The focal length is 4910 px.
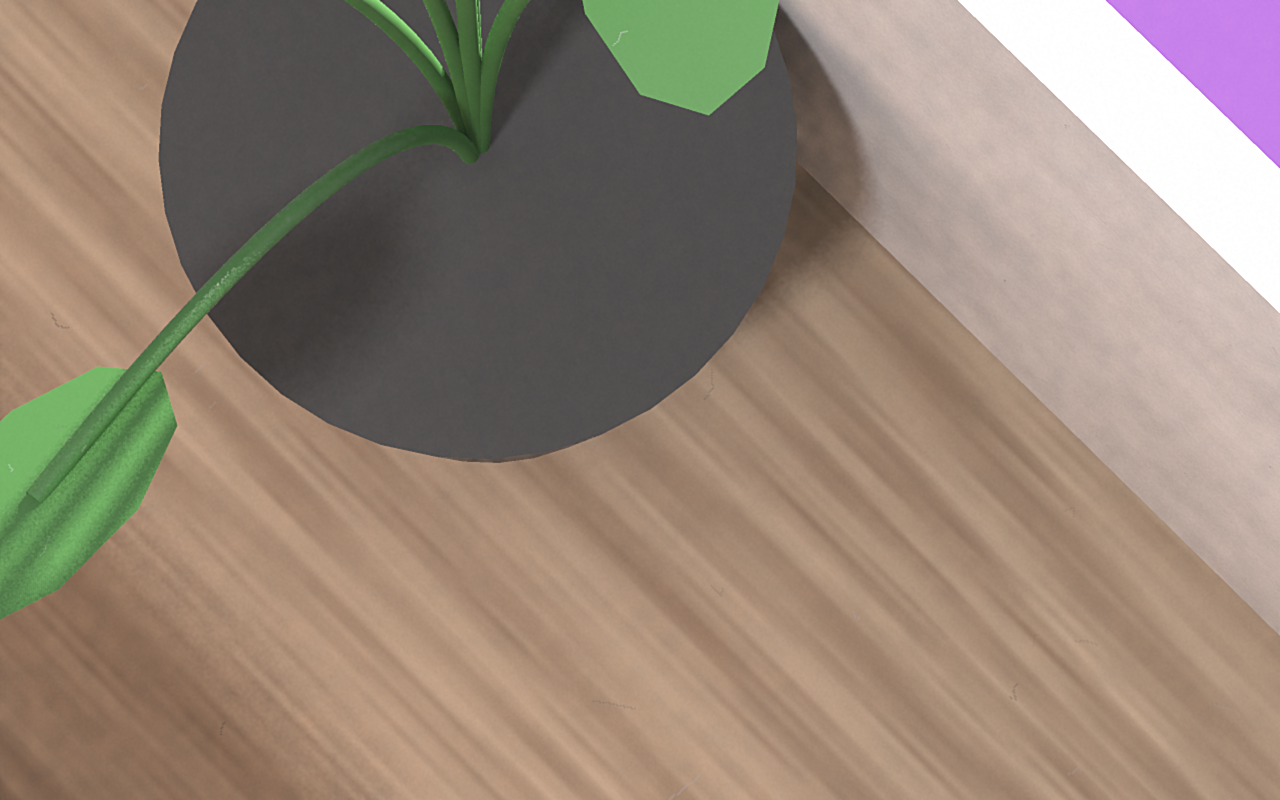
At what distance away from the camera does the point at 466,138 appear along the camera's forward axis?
1.017 m

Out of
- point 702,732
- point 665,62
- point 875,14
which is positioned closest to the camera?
point 665,62

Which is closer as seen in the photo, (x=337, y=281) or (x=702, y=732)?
(x=337, y=281)

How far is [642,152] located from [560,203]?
0.068ft

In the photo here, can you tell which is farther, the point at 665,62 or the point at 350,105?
the point at 350,105

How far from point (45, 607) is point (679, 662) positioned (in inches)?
5.84

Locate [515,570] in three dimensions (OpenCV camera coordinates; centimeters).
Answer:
(-2.9, 4.0, 114.7)

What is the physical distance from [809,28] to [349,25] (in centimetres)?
9.9

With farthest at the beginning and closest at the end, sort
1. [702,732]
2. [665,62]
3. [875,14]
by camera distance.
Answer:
[702,732] > [875,14] > [665,62]

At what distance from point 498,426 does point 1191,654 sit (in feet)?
0.667

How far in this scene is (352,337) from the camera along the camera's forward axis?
3.387ft

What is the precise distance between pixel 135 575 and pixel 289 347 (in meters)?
0.133

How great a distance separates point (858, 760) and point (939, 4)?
24.6cm

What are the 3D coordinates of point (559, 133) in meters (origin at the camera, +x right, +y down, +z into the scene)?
(-0.017, -0.057, 1.041)

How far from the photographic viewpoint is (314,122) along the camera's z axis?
40.98 inches

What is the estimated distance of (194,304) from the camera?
0.895m

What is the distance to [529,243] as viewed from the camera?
103.7cm

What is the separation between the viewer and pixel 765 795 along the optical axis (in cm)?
113.8

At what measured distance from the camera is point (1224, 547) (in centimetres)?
112.1

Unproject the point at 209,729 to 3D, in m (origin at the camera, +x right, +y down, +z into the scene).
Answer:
(-0.100, 0.077, 1.139)

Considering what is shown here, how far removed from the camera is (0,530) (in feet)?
2.887

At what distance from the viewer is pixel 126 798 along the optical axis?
3.728ft
